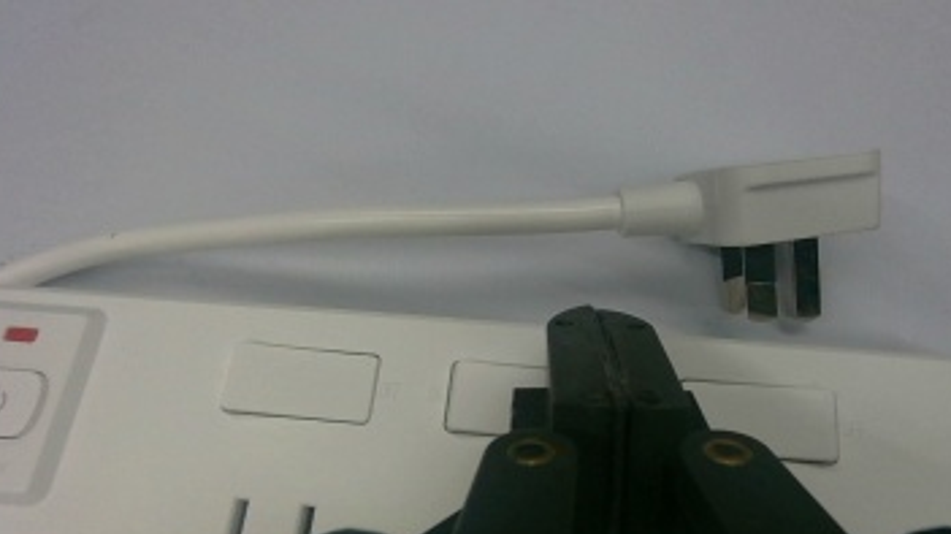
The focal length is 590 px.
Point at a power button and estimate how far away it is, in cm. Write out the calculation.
Position in the image: (6, 388)
Edges: (8, 370), (8, 437)
Span in pixels = 437 - 370 = 67 px
True span ~ 1.4 cm
Distance = focal length * true span / span in pixels = 590 * 1.4 / 67 = 12.3 cm
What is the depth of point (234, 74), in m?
0.17
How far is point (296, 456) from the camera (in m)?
0.11
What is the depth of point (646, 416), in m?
0.07
